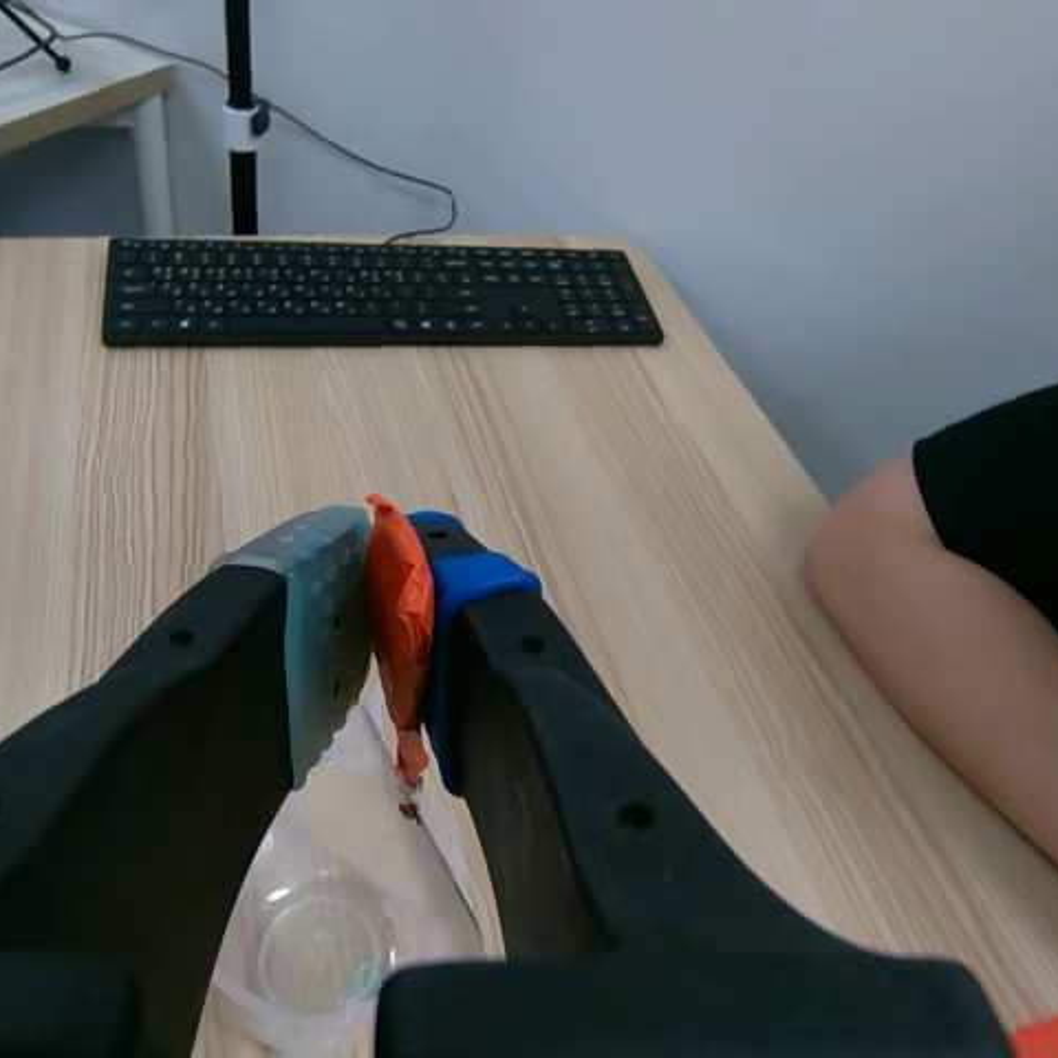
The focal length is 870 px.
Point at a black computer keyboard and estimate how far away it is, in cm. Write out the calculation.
Location: (175, 292)
Edges: (106, 292), (642, 292)
Apparent size = 642 - 106 = 536 px
True size: about 41.4 cm
Distance = focal length * true size / apparent size = 870 * 41.4 / 536 = 67.2 cm
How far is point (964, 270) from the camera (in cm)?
67.7
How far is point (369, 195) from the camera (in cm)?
89.6
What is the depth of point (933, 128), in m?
0.635
